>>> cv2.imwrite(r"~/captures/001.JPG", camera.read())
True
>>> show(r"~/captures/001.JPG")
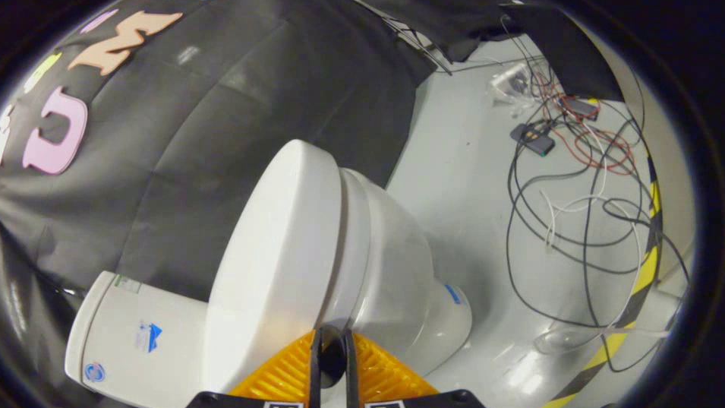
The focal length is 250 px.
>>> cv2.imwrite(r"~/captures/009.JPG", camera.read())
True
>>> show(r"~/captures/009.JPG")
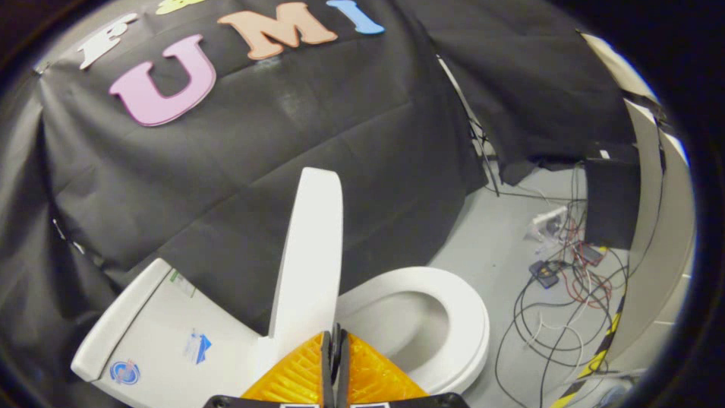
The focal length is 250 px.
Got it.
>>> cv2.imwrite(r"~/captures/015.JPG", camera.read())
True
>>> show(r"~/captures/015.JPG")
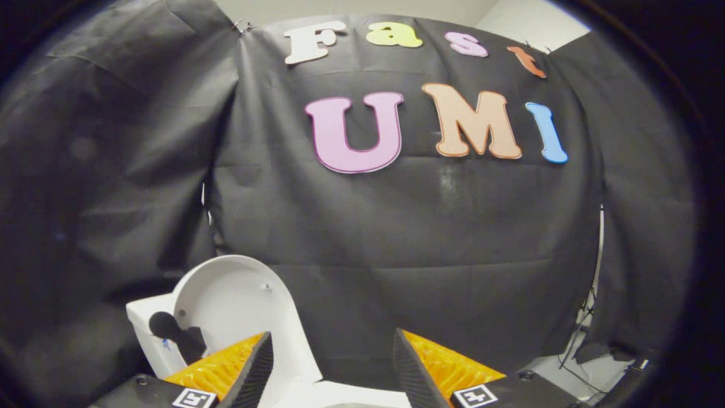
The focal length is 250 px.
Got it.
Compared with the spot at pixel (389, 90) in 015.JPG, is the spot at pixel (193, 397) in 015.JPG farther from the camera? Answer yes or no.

No.

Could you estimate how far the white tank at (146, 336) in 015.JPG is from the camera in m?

Around 0.225 m.

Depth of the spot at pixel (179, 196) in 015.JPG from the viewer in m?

Around 0.576 m.

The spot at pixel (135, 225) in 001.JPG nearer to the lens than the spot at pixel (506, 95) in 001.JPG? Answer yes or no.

Yes.

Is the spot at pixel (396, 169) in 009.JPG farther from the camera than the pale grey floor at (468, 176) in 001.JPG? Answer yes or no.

Yes.

